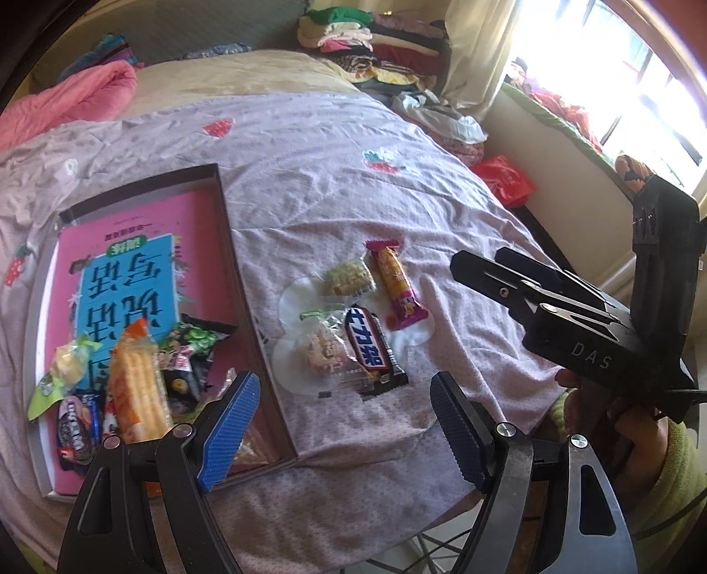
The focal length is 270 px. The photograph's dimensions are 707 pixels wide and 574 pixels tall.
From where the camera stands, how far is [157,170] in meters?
0.270

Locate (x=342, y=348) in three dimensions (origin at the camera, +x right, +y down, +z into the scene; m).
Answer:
(-0.004, 0.032, 0.189)

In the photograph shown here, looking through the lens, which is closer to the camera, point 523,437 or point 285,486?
point 523,437

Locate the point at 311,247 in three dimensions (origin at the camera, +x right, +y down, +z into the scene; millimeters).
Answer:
(-35, -52, 253)

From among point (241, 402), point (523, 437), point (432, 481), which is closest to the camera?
point (523, 437)

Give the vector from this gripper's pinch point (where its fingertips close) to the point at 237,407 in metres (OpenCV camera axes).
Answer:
(-0.041, 0.004, -0.040)

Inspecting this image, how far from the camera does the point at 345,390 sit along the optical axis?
0.199 m

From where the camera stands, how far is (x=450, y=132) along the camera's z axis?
108.7 centimetres

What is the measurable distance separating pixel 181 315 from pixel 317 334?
109mm

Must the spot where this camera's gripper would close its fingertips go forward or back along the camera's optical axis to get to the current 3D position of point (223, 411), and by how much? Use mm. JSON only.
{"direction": "back", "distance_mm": 49}

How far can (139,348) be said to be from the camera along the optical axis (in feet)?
0.418

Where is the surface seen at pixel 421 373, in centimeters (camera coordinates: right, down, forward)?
(6.1, 5.9, 21.7)

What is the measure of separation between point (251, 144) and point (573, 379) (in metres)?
0.452

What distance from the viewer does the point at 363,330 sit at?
215 mm

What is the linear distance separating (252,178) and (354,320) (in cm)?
22.3

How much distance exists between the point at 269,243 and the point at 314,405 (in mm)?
154

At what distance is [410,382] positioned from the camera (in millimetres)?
211

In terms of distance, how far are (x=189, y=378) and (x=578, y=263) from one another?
1.737 meters

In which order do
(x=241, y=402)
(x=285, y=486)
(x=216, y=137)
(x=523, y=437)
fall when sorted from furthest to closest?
1. (x=216, y=137)
2. (x=285, y=486)
3. (x=241, y=402)
4. (x=523, y=437)

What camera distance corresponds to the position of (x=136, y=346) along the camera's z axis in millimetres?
127

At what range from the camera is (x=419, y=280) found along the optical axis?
270 mm

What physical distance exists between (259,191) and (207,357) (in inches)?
8.13

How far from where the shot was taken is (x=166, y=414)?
119 mm

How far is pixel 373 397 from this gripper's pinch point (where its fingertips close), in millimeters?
81

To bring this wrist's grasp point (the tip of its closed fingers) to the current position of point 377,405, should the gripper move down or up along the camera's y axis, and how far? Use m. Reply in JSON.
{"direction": "down", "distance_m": 0.044}

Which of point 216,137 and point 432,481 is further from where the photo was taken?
point 216,137
